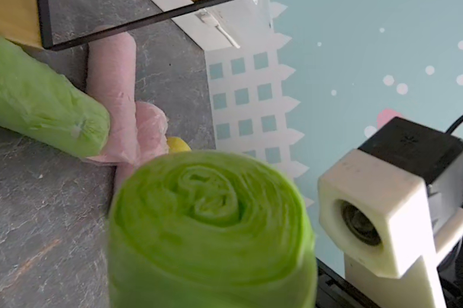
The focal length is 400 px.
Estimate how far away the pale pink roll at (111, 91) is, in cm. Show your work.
True size ~ 12.6 cm
Edge pixels: (110, 37), (113, 163)
Apparent size = sqrt((113 - 110)**2 + (163 - 37)**2) = 126 px
Distance = focal length * true size / apparent size = 400 * 12.6 / 126 = 40.0 cm
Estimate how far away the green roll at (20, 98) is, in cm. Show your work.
True size ~ 5.2 cm
Edge pixels: (7, 128), (38, 61)
Apparent size = sqrt((38 - 7)**2 + (128 - 61)**2) = 74 px
Distance = focal length * true size / apparent size = 400 * 5.2 / 74 = 28.1 cm
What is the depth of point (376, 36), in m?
0.72
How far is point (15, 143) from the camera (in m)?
0.33
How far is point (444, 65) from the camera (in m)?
0.68
